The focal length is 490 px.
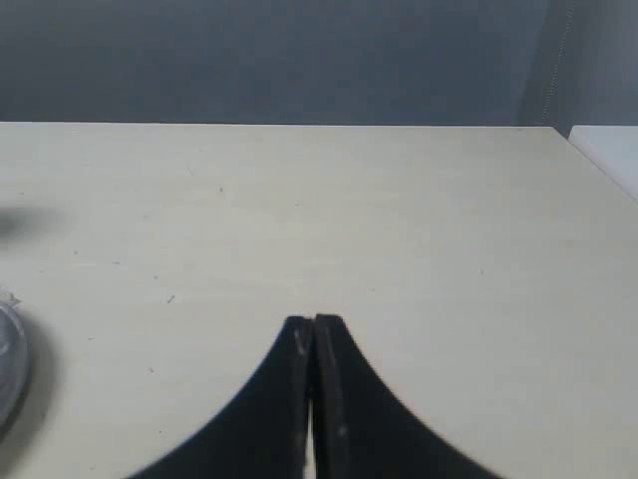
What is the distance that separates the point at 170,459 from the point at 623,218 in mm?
546

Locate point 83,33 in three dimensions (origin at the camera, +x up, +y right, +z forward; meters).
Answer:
(0.287, -0.362, 0.766)

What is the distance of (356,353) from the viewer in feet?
0.316

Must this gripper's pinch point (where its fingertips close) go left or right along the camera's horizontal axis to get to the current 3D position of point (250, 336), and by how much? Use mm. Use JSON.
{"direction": "left", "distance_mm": 48}

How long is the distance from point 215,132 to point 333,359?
58.8cm

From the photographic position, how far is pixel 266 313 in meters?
0.374

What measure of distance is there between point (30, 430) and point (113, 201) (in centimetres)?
25.8

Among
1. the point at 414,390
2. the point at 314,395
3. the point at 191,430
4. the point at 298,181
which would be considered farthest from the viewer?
the point at 298,181

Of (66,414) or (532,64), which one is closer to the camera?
(66,414)

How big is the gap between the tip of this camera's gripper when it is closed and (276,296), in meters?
0.273

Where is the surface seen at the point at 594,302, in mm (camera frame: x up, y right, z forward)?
(-66, 220, 393)

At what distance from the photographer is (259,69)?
0.807 meters

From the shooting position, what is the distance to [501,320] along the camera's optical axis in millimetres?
374

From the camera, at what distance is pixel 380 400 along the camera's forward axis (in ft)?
0.261

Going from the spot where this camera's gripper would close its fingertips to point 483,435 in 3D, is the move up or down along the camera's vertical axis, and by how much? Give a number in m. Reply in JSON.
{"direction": "down", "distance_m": 0.097}

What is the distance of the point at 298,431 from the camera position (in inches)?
2.77

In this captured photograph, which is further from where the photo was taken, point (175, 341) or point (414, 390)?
point (175, 341)

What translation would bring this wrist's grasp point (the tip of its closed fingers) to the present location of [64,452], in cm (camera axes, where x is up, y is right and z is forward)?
(-10.0, -14.2, 16.0)

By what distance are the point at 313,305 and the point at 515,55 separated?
65.2cm

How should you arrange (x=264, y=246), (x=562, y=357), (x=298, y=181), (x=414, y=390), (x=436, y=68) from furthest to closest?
(x=436, y=68) → (x=298, y=181) → (x=264, y=246) → (x=562, y=357) → (x=414, y=390)

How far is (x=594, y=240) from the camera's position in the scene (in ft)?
1.525

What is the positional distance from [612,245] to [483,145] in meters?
0.221

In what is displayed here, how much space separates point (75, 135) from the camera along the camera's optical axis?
2.060ft

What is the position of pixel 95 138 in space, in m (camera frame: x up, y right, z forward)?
(0.102, -0.280, 0.624)

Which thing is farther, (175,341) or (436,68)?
(436,68)

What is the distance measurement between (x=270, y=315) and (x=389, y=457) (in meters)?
0.315

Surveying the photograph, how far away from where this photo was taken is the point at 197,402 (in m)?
0.309
